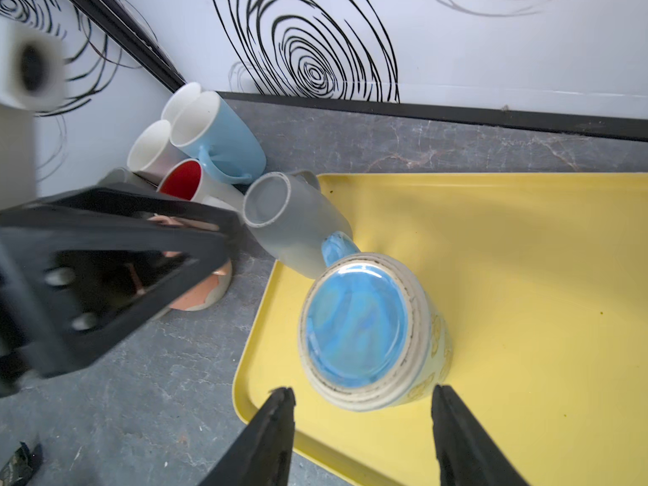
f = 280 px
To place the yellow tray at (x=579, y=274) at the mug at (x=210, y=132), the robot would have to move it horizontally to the left in the image.
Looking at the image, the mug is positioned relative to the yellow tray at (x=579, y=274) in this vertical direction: up.
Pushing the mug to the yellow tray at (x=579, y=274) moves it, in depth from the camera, closer
